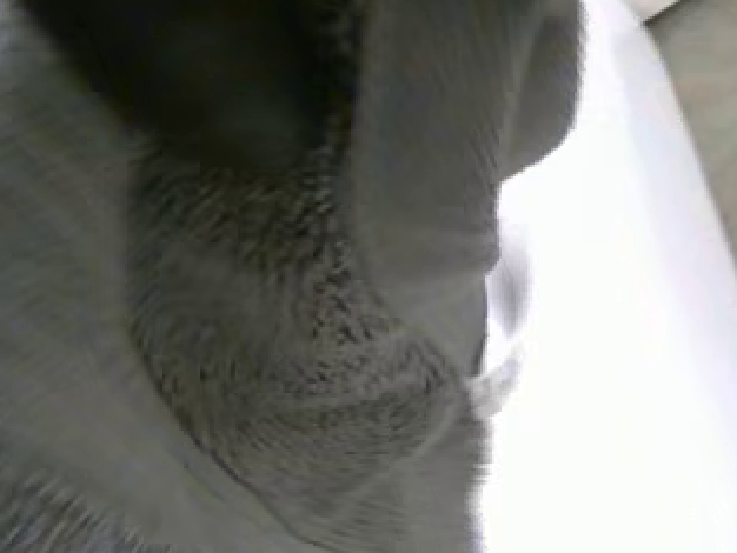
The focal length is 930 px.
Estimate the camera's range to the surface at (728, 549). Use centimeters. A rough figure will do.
45 cm, roughly.
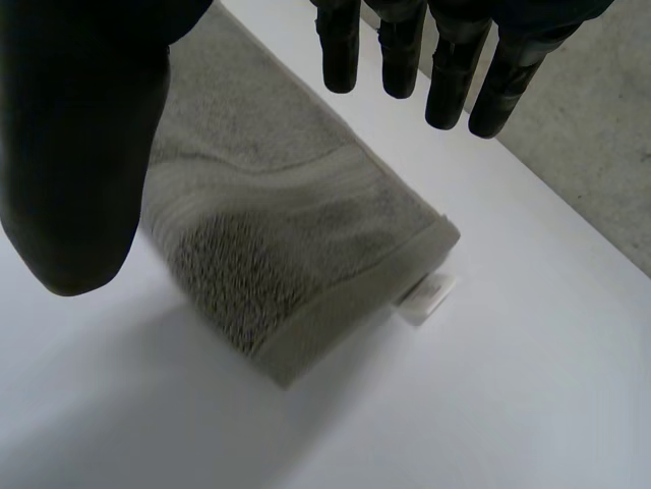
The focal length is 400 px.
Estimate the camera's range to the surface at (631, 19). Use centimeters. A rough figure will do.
49 cm, roughly.
